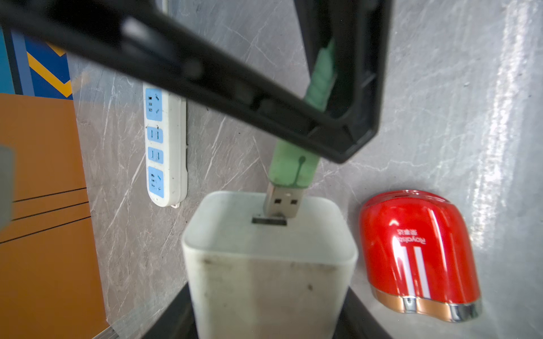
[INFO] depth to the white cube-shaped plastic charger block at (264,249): 54 mm
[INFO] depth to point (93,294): 512 mm
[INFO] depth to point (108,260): 451 mm
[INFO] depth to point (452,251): 103 mm
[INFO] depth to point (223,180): 222 mm
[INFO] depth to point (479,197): 116 mm
